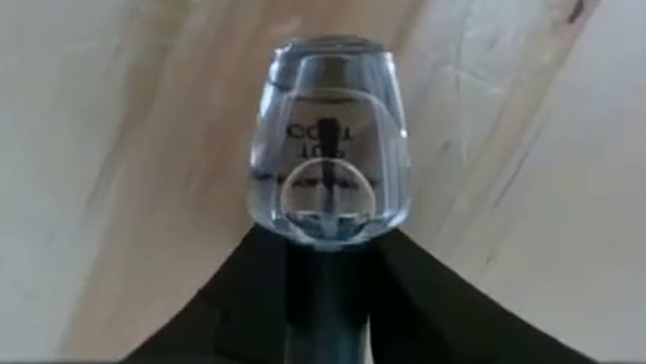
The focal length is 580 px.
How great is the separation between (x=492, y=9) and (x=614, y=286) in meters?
0.060

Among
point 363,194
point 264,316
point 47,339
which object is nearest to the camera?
point 264,316

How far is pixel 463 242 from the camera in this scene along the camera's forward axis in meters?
0.111

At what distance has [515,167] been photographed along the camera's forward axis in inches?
4.19

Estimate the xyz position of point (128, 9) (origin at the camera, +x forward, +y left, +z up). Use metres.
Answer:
(0.090, 0.032, 0.028)

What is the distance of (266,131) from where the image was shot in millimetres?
92

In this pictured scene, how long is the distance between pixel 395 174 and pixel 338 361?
0.032m

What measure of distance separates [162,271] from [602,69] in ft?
0.281

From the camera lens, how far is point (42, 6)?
0.291 feet

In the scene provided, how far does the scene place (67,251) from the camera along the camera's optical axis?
0.105 meters

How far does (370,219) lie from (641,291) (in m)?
0.063

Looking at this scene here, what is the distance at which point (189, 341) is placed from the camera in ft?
0.207

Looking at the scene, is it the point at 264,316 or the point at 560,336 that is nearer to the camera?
the point at 264,316

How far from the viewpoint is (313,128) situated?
0.294 feet

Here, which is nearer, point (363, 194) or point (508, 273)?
point (363, 194)

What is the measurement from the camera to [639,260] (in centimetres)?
11.6

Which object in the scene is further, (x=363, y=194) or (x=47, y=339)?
(x=47, y=339)

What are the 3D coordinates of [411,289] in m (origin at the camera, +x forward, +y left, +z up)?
(0.079, -0.011, -0.014)

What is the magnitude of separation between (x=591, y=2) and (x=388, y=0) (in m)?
0.033

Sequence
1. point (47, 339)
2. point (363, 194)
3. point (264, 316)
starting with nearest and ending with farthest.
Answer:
point (264, 316) → point (363, 194) → point (47, 339)

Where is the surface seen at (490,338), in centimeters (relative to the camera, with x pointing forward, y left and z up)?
(6.7, -1.8, -1.7)

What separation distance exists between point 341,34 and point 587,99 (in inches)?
1.74

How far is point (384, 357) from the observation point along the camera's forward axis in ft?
0.288
